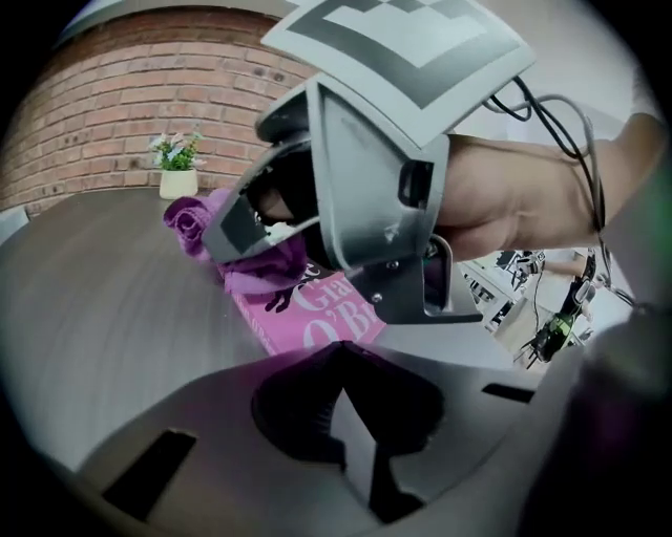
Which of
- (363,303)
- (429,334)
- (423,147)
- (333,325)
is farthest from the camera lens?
(429,334)

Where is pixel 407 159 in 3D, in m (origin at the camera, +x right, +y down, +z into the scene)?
(0.021, -0.031, 0.040)

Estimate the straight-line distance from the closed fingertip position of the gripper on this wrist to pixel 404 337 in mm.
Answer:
117

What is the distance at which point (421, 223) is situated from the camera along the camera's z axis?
0.048 metres

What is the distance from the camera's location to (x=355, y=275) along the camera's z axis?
0.317 ft

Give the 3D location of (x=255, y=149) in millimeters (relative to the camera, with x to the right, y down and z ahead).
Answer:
(-292, -407, 447)

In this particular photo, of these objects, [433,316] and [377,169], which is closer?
[377,169]

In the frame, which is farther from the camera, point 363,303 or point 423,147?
point 363,303

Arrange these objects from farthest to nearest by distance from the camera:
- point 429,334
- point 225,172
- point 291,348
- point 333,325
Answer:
point 225,172
point 429,334
point 333,325
point 291,348

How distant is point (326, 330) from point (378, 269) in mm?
72

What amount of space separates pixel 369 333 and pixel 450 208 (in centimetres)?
11.8

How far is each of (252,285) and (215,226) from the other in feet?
0.170

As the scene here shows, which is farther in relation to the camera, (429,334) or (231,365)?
(429,334)

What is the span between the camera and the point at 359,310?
0.158m

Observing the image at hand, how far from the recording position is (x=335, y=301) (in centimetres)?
15.9

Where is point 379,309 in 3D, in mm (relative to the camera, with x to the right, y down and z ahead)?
(27, 30, 100)

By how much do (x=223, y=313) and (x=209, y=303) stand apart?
0.020 m

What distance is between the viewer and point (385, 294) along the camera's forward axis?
9.3cm

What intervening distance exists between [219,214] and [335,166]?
82 mm

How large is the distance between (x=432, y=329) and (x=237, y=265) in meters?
0.266

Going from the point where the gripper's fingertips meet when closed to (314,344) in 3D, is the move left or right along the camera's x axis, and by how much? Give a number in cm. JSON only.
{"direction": "left", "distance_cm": 2.6}

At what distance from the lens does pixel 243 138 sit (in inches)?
15.97

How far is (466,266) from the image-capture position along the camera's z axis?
38.27 inches

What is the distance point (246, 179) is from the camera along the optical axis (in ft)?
0.214

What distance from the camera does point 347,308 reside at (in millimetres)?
155

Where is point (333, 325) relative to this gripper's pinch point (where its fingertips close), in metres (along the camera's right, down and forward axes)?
(-0.013, -0.001, 0.021)

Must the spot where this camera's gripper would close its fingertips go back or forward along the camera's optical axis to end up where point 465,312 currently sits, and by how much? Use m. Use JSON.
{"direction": "back", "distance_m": 0.022}
